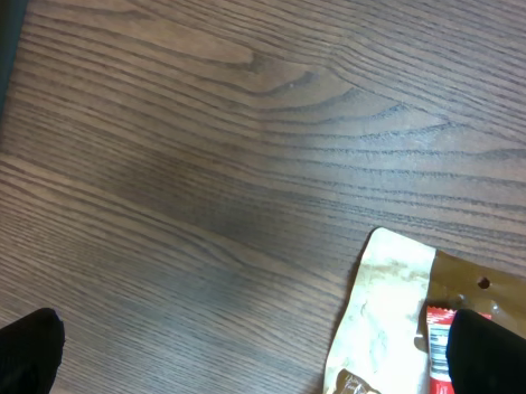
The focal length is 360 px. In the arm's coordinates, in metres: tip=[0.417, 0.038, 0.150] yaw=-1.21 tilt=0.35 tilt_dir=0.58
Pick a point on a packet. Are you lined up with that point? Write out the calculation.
Packet: pixel (411, 278)
Where the gripper would land: (267, 225)
Error right in the image ≈ 0.096 m
Error up in the image ≈ -0.032 m
Image right, in the arm's axes = (cos(yaw), sin(yaw)) = (cos(-1.21), sin(-1.21)) = (0.353, -0.936)
Image up, in the arm's axes = (-sin(yaw), cos(yaw)) = (0.936, 0.353)
Move = error right * image right + error up * image up = 0.096 * (0.353, -0.936) + (-0.032) * (0.936, 0.353) = (0.004, -0.101) m
New position = tip + move = (0.417, 0.038) + (0.004, -0.101) = (0.421, -0.063) m
Distance to move = sqrt(0.004^2 + (-0.101)^2) = 0.101 m
Lined up (within 0.02 m)? 0.101 >= 0.02, so no
